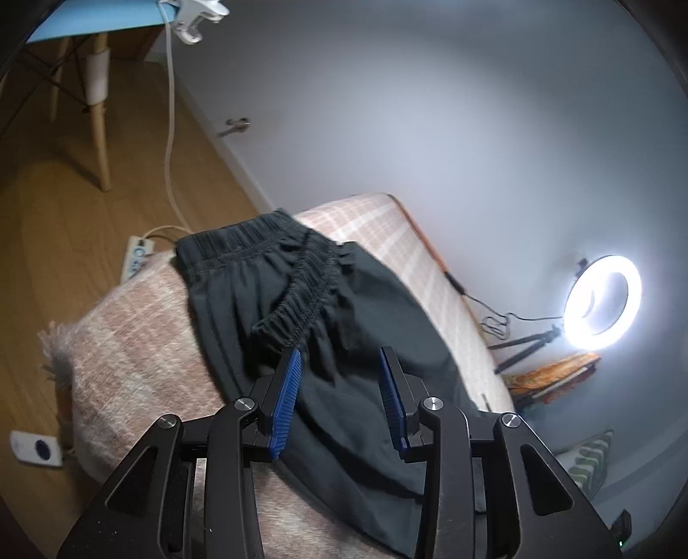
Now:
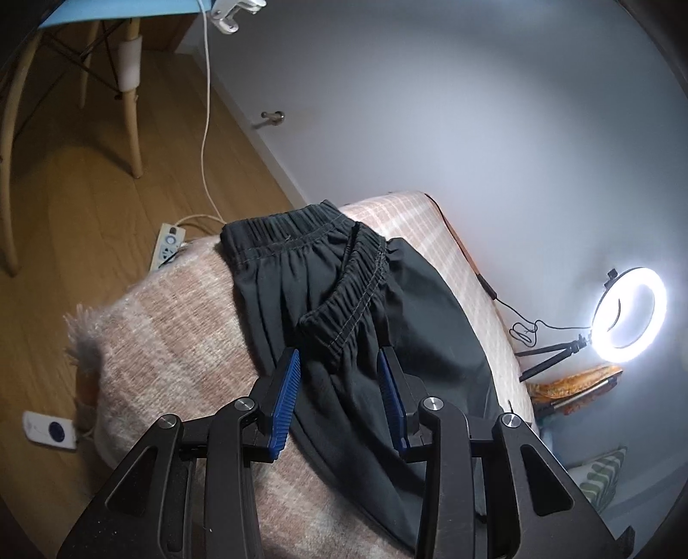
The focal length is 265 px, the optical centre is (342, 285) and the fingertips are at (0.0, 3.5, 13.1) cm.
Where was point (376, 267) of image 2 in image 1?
[326, 272]
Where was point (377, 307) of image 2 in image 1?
[328, 312]
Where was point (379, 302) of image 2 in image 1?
[329, 307]
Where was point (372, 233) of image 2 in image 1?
[323, 239]
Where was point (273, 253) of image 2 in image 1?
[224, 263]
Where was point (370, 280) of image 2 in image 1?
[320, 286]
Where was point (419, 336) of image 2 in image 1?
[373, 338]
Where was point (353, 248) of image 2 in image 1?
[302, 255]
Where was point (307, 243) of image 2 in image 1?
[258, 252]
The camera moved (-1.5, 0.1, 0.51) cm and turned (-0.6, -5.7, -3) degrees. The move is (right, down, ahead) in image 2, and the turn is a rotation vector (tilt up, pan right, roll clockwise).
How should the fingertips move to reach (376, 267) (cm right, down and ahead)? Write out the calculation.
Same point in image 1: (326, 272)
Lens distortion: small
Corrected for the turn = (326, 272) rotated by (0.6, 5.7, 3) degrees = (353, 269)
Shift in x = 353 - 376 = -23 px
Pixels from centre = 353 - 342 = 11 px
Depth = (focal length * move right - pixels from centre * move ahead) / shift = (265 * (-1.5) - 11 * 0.51) / (-23) = (-397.5 - 5.61) / (-23) = -403.11 / (-23) = 17.5 cm
Right of the camera = (x - centre x) * depth / focal length = (376 - 342) * 17.5 / 265 = 2.2 cm
Down from the camera = (y - centre y) * depth / focal length = (267 - 285) * 17.5 / 265 = -1.2 cm
Offset = (right, down, depth) - fingertips = (2.2, -1.2, 17.5) - (0.0, 3.5, 13.1) = (2.2, -4.7, 4.4) cm
Between the fingers? no
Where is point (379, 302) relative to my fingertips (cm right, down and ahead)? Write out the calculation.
Same point in image 1: (329, 307)
Lens distortion: small
Corrected for the turn = (329, 307) rotated by (0.6, 5.7, 3) degrees = (354, 304)
Shift in x = 354 - 379 = -25 px
Pixels from centre = 354 - 342 = 12 px
Depth = (focal length * move right - pixels from centre * move ahead) / shift = (265 * (-1.5) - 12 * 0.51) / (-25) = (-397.5 - 6.12) / (-25) = -403.62 / (-25) = 16.1 cm
Right of the camera = (x - centre x) * depth / focal length = (379 - 342) * 16.1 / 265 = 2.2 cm
Down from the camera = (y - centre y) * depth / focal length = (302 - 285) * 16.1 / 265 = 1.0 cm
Offset = (right, down, depth) - fingertips = (2.2, 1.0, 16.1) - (0.0, 3.5, 13.1) = (2.2, -2.5, 3.0) cm
Between the fingers? no
